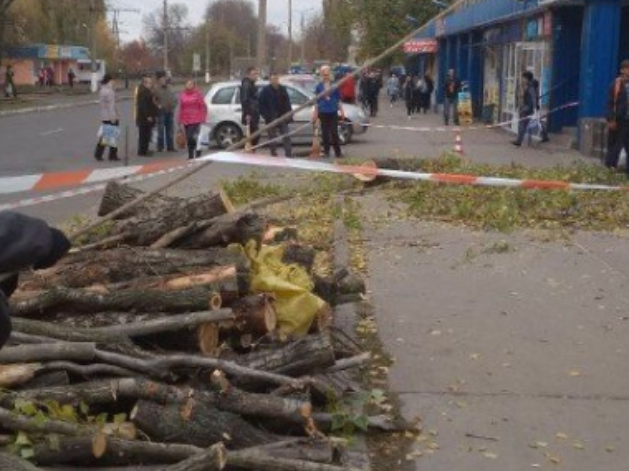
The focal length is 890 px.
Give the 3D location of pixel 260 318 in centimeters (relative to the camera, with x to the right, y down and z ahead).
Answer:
(-30, 46, 503)

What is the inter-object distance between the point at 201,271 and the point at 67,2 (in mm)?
59056

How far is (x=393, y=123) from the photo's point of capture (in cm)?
3197

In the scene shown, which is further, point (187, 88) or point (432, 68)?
point (432, 68)

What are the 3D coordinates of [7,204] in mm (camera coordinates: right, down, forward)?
(-4114, -421, 11772)

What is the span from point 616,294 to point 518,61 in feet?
64.4

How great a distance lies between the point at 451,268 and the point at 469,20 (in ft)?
81.8

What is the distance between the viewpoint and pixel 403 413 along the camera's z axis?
4.83 metres

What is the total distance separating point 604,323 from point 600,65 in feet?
41.3

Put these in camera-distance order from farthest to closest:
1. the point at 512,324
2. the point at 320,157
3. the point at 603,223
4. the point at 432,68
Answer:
the point at 432,68, the point at 320,157, the point at 603,223, the point at 512,324

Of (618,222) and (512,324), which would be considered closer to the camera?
(512,324)

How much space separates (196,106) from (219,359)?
13.9 meters

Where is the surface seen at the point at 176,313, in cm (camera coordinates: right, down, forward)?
(-76, 43, 490)

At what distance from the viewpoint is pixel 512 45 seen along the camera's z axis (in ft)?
88.5

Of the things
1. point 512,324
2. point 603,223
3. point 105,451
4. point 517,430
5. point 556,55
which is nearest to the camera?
point 105,451

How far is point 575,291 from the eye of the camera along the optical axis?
7110 millimetres

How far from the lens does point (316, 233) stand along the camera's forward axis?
962 centimetres

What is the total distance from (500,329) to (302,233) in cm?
375

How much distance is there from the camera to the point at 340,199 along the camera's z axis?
1163cm

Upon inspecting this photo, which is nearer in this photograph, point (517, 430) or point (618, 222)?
point (517, 430)

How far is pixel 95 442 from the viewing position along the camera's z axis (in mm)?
3853

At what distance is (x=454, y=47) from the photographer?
3941 centimetres

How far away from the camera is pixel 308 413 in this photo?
432cm
